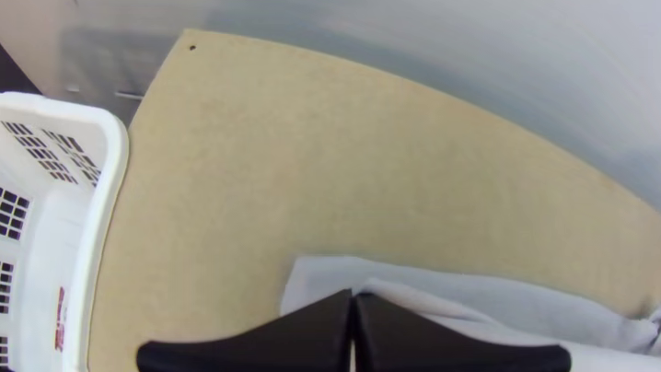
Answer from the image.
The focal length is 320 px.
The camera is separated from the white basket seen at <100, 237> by 8 in.
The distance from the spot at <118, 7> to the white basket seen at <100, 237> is 18 in.
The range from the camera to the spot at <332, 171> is 11 in.
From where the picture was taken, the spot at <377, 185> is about 11 in away.
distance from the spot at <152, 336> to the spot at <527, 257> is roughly 14 in
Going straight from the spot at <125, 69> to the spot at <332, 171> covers 24 in.
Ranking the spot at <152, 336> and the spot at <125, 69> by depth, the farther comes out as the spot at <125, 69>.
